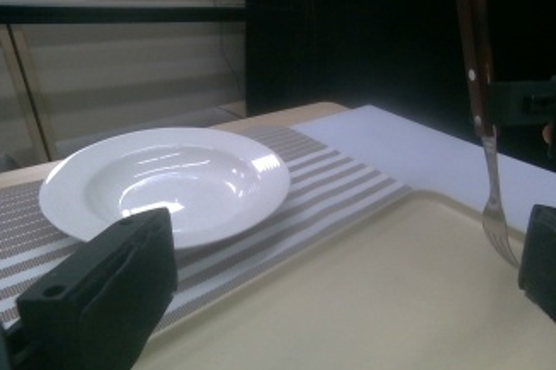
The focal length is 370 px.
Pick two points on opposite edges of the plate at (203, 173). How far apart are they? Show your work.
True size ≈ 20.4 cm
Edge pixels: (41, 188), (287, 188)
Apparent size = 287 - 41 = 246 px
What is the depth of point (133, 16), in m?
0.995
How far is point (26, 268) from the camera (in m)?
0.272
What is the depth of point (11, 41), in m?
1.117
